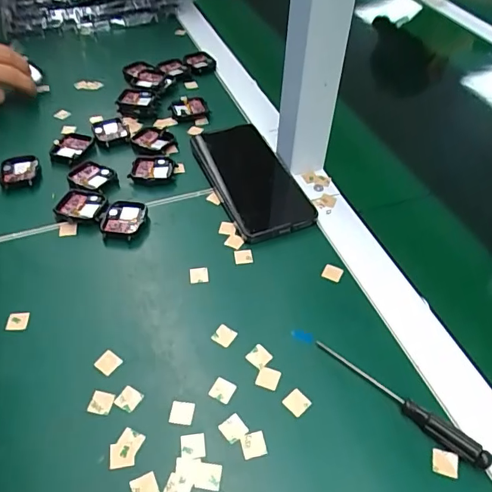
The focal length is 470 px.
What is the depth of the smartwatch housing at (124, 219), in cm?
44.3
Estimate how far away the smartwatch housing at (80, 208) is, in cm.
45.3
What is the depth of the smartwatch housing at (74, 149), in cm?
51.7
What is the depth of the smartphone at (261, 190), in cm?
48.8
